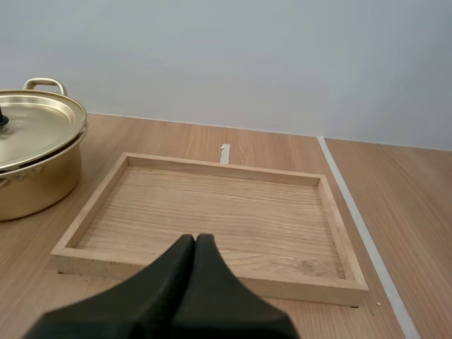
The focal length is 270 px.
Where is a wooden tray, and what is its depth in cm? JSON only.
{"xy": [273, 220], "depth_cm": 29.8}
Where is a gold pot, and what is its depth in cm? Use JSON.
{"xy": [43, 131], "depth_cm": 28.1}
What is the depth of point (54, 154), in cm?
26.1
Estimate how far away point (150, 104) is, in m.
0.472
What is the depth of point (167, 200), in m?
0.308
